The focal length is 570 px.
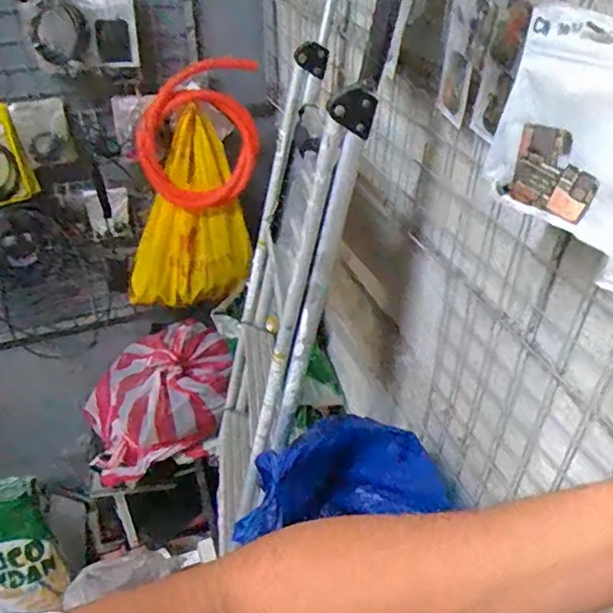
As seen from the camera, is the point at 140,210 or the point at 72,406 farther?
the point at 72,406

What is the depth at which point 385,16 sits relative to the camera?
0.609m

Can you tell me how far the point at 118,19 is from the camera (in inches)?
42.46

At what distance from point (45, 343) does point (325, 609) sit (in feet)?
4.414

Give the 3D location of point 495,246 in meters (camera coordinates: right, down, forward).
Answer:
(0.238, -0.075, 0.716)

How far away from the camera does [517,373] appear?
0.726m

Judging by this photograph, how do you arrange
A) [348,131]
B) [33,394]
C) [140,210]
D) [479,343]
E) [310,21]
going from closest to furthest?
[348,131] → [479,343] → [310,21] → [140,210] → [33,394]

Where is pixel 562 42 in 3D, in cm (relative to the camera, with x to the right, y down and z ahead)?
(18.7, -19.3, 41.7)

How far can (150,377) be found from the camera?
4.356 feet

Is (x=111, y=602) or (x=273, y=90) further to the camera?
(x=273, y=90)

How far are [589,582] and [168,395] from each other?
3.762 ft

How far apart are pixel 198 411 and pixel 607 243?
109.0 cm

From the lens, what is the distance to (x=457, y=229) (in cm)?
78.2

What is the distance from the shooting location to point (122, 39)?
1145mm

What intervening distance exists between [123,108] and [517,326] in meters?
0.903

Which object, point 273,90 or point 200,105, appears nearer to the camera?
point 200,105

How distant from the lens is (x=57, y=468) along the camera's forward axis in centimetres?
162.3

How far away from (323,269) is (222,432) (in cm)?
76.7

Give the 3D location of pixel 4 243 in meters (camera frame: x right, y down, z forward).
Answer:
(-0.664, -0.138, 1.239)

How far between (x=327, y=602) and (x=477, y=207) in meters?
0.550

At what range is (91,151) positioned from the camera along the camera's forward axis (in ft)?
3.957

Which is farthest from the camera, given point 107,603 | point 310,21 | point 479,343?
point 310,21

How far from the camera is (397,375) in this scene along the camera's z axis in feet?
3.402
